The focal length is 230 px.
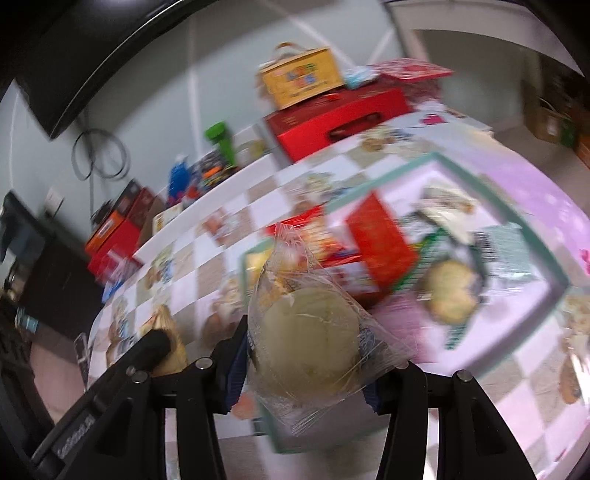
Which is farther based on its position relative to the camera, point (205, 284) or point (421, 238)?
point (205, 284)

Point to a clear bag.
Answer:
(310, 340)

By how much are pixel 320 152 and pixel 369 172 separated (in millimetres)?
123

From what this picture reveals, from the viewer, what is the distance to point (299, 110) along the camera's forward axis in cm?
48.7

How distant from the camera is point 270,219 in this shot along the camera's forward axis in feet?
1.111

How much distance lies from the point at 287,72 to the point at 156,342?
0.626 meters

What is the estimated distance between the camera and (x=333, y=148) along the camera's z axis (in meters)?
0.372

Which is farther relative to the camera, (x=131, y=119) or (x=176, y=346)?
(x=131, y=119)

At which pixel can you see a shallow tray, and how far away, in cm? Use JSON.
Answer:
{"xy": [435, 157], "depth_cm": 23.3}

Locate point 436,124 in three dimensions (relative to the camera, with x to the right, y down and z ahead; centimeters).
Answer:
(25.1, -24.8, 30.4)

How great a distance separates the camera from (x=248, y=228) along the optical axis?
1.150 ft

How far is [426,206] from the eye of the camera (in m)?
0.176

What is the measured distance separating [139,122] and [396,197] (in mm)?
738

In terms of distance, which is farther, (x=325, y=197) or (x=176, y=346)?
(x=325, y=197)

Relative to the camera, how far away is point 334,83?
47.9cm

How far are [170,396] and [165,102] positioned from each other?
744 millimetres

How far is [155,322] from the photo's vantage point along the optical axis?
12.5 centimetres

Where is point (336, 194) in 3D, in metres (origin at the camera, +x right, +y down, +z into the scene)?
(0.054, -0.094, 0.309)

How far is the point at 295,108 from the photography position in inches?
20.45
